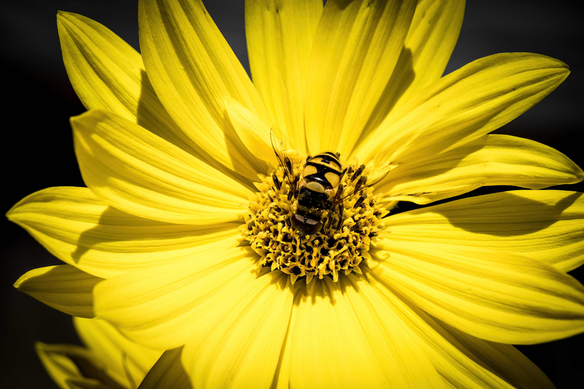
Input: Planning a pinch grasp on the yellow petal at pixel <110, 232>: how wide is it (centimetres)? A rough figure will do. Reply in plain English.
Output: A grasp on the yellow petal at pixel <110, 232> requires a jaw opening of about 1 centimetre.
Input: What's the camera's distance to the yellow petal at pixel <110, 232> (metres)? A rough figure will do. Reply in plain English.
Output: In this image, the depth of the yellow petal at pixel <110, 232> is roughly 0.05 metres.
